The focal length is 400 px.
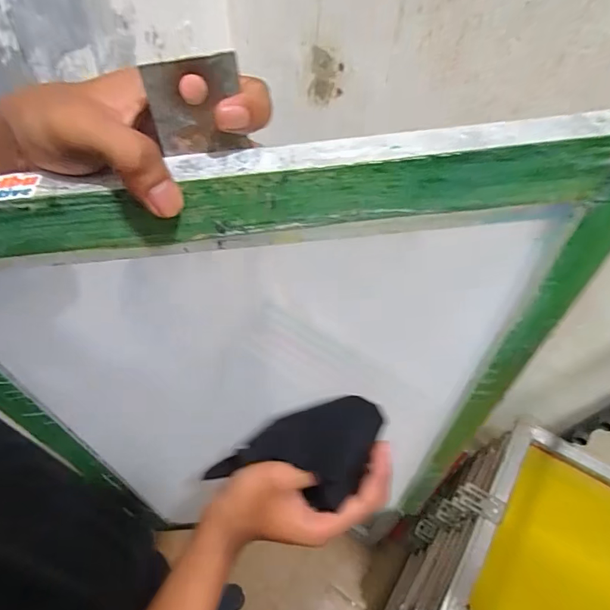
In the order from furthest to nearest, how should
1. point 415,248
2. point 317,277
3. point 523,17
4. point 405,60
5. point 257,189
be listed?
point 317,277, point 415,248, point 405,60, point 523,17, point 257,189

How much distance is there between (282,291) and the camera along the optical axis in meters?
1.066

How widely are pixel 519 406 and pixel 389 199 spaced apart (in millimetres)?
953

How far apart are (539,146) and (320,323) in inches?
36.39

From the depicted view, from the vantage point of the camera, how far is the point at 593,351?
32.13 inches

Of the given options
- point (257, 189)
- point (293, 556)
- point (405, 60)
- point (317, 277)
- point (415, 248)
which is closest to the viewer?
point (257, 189)

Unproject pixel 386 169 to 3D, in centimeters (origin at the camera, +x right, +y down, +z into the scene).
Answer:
(3.8, -6.5, 20.9)

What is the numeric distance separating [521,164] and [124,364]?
98.2cm

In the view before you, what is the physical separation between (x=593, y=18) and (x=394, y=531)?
4.231 feet

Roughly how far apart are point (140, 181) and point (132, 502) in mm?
490

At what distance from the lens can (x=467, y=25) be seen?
0.641 meters

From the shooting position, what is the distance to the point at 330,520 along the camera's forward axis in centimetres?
28.9

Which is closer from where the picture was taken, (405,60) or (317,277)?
(405,60)

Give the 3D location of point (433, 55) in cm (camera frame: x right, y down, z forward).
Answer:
(19.4, -38.5, 69.2)

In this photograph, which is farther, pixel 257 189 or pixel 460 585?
pixel 460 585

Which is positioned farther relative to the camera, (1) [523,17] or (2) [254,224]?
(1) [523,17]

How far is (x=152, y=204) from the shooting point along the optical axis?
19.3 cm

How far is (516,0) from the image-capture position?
59.3 centimetres

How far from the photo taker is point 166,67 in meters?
0.185

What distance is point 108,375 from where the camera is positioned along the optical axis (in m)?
0.969

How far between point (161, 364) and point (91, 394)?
187mm

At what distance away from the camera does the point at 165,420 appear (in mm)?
1042

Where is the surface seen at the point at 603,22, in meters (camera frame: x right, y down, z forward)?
(0.358, -0.340, 0.565)
